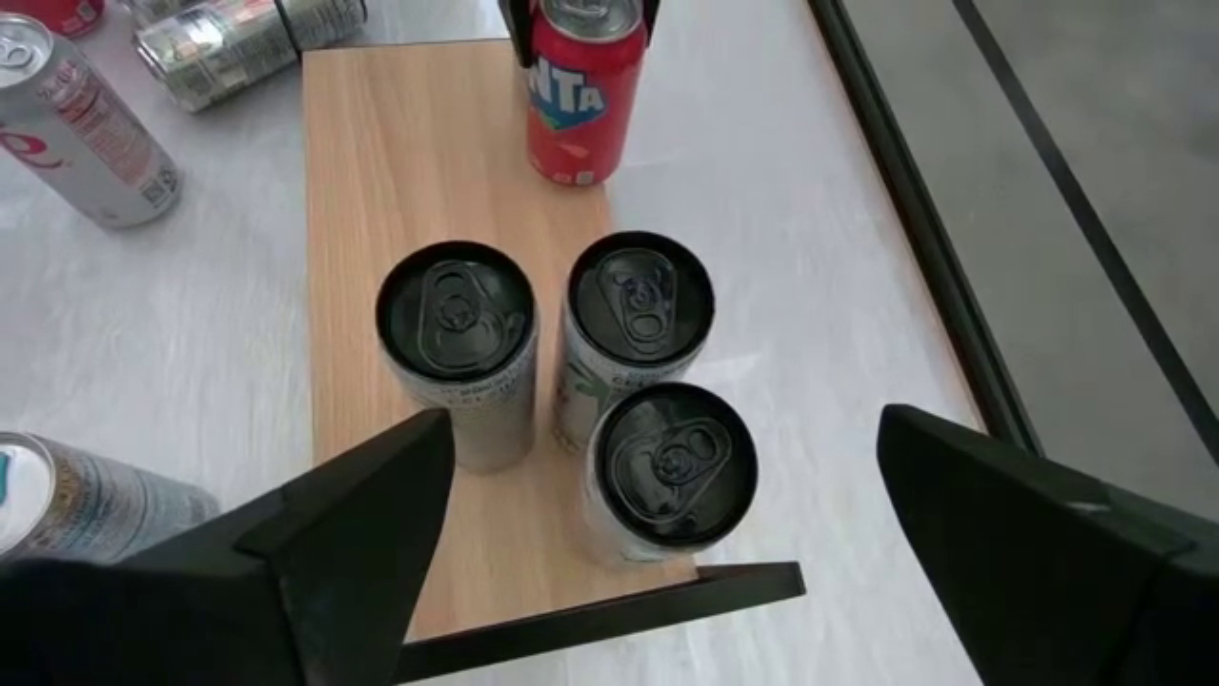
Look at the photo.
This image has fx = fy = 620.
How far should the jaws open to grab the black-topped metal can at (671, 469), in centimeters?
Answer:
Roughly 5.6 cm.
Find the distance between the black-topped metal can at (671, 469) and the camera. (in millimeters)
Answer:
The black-topped metal can at (671, 469) sits about 202 mm away.
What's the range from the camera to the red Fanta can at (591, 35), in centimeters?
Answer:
About 31.2 cm from the camera.
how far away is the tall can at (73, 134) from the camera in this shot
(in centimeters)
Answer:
It's roughly 34.4 cm from the lens.
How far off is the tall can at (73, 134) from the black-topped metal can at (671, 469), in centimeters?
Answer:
Looks like 38.6 cm.
